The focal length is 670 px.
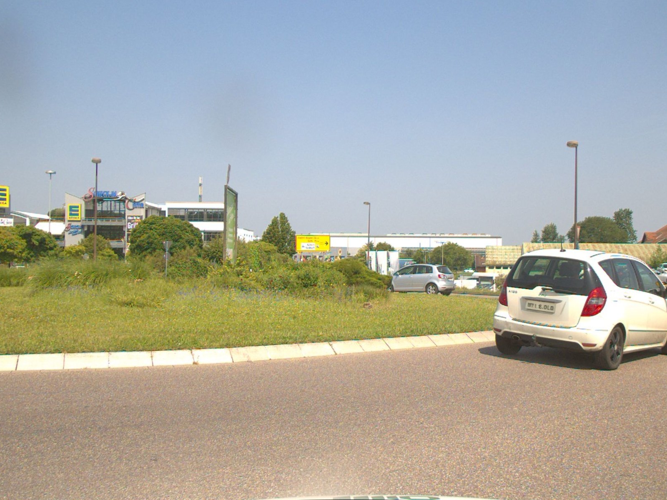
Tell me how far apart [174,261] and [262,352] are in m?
48.1

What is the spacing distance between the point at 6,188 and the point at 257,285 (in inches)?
2145

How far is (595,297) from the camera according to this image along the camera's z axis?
28.7 ft

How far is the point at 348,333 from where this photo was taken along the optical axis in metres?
10.3

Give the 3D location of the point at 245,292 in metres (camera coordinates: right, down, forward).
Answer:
(-1.99, 0.91, 15.30)

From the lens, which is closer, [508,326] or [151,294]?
[508,326]

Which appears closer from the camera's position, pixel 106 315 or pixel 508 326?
pixel 508 326

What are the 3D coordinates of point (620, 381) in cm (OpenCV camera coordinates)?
(350, 153, 813)

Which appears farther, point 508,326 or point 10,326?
point 10,326

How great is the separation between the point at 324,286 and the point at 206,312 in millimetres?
4383

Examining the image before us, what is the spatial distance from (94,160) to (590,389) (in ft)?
142

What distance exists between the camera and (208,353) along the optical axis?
8.86 m

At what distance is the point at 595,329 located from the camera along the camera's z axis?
28.3 ft

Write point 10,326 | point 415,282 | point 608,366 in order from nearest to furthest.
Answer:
point 608,366 < point 10,326 < point 415,282

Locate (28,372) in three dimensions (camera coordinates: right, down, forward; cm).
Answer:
(-350, 134, 783)

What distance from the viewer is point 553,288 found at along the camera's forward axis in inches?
352

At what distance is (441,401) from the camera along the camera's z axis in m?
6.81

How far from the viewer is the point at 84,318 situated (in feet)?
37.8

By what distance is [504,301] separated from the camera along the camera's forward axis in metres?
9.46

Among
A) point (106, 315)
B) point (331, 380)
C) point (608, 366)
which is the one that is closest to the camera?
point (331, 380)

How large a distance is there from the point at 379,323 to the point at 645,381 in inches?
196

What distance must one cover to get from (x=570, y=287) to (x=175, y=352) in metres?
5.21

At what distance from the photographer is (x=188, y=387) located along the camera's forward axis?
714 centimetres
